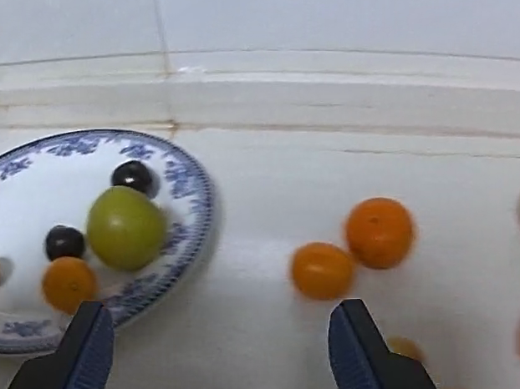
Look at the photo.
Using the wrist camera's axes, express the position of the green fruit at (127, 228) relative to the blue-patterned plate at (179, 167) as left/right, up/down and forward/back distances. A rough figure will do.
left 1 in, down 1 in and back 3 in
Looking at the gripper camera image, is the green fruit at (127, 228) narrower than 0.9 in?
no
